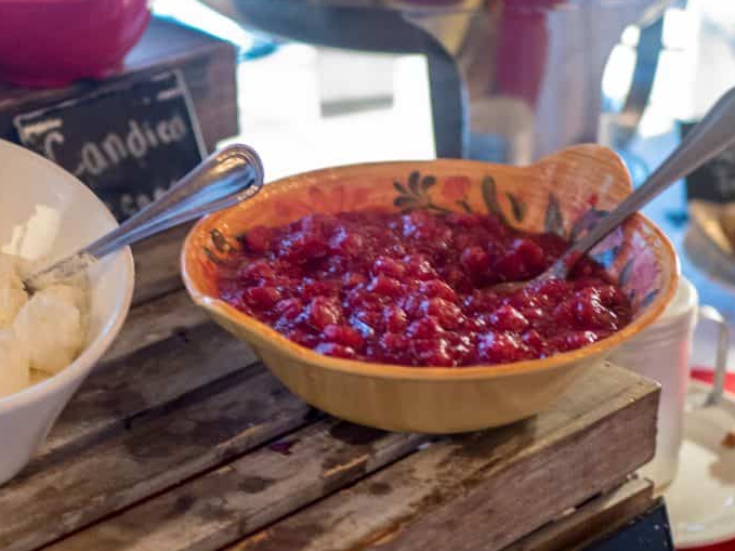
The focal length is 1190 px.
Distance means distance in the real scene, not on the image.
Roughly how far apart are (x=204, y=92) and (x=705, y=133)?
1.76ft

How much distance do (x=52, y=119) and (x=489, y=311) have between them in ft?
1.53

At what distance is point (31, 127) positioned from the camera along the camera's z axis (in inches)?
39.3

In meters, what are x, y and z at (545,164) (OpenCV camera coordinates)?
(0.13, -0.08, 0.87)

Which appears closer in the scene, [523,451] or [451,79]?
[523,451]

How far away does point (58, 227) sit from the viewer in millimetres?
808

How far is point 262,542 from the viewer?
2.21 feet

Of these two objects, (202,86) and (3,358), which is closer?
(3,358)

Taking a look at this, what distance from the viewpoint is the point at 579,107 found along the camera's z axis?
1.29 meters

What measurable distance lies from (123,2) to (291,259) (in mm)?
343

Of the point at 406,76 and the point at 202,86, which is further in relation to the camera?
the point at 406,76

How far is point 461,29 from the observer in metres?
1.23

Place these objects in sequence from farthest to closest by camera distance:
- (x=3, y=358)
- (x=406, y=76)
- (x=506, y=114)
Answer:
(x=406, y=76), (x=506, y=114), (x=3, y=358)

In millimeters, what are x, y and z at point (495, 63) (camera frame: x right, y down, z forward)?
(133, -222, 1252)

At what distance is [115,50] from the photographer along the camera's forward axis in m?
1.04

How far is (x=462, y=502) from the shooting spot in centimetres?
71

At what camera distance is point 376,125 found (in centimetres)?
192

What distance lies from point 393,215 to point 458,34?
42cm

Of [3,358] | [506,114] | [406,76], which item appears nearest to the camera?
[3,358]

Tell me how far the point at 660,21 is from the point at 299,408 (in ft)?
3.74

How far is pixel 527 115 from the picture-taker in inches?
50.4

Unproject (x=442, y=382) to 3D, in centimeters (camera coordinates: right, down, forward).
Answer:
(4, 6, 65)

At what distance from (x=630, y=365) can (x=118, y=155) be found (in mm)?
475
